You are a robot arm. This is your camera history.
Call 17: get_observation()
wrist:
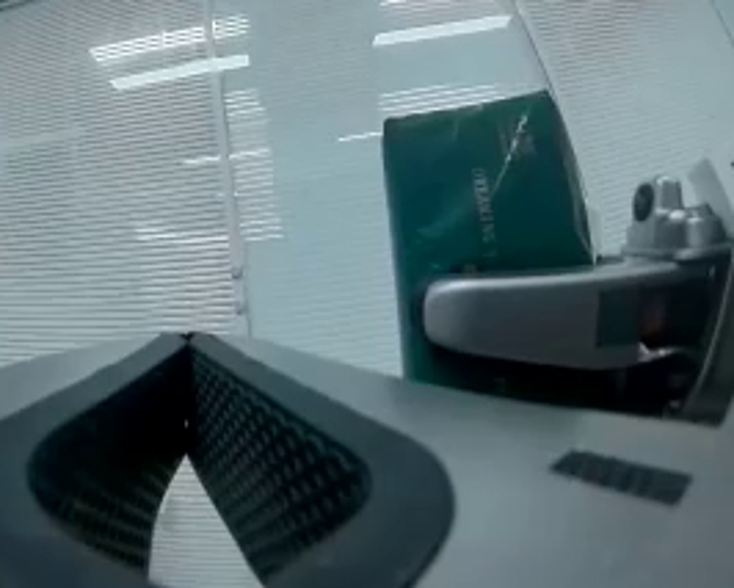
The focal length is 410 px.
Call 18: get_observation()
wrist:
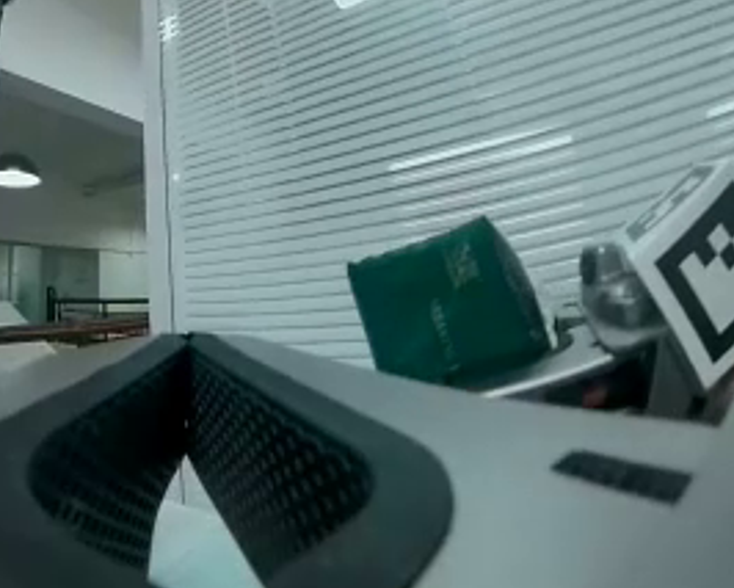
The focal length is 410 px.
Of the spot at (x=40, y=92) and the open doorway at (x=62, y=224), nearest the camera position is the spot at (x=40, y=92).
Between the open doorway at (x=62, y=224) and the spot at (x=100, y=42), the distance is 2.381 metres.
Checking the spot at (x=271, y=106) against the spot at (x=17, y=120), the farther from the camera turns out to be the spot at (x=17, y=120).
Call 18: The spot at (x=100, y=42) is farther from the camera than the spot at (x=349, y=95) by 0.986 metres.
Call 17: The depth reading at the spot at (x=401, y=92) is 1.217 metres.
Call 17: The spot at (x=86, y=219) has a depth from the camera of 1.063 metres.
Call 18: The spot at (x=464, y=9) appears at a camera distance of 0.563 metres.
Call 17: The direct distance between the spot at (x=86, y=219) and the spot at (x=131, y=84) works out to 0.479 metres.
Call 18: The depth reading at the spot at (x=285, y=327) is 0.672 metres.
